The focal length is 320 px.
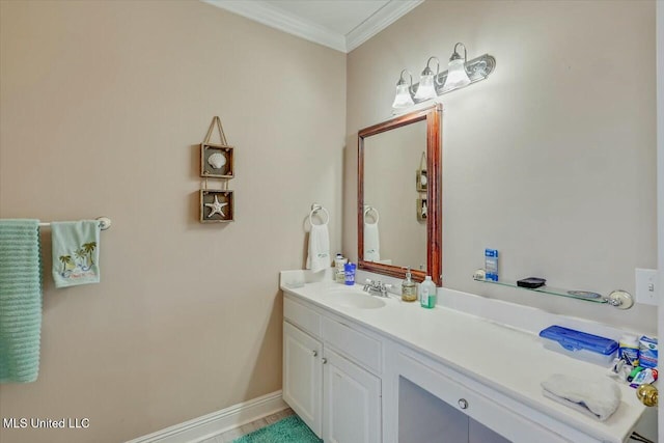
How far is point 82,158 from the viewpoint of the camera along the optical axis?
1558 millimetres

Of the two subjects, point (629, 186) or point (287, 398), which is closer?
point (629, 186)

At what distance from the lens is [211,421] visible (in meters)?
1.90

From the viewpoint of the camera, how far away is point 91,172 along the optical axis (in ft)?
5.18

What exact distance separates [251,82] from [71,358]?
1.76 meters

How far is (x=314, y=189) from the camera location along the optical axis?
229cm

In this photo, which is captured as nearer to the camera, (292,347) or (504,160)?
(504,160)

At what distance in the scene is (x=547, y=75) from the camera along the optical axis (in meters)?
1.32

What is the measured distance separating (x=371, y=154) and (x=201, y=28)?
4.11 feet

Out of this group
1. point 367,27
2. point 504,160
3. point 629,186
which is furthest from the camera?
point 367,27

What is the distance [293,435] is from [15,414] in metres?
1.32

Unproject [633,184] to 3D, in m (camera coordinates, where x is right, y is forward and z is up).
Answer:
(1.03, 1.10, 0.13)

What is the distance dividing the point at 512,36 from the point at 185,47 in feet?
5.49

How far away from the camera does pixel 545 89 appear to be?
1.32 meters

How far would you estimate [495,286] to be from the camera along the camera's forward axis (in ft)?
4.91

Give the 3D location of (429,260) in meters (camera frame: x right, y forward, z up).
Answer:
(0.53, 1.76, -0.22)

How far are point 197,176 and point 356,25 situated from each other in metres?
1.48

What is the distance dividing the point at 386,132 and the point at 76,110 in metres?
1.65

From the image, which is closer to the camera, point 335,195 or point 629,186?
point 629,186

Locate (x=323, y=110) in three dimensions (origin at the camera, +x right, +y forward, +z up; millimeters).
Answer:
(-63, 2318, 797)

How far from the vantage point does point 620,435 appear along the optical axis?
29.4 inches

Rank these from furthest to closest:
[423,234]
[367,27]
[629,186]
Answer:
[367,27]
[423,234]
[629,186]

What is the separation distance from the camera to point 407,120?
1.89 metres
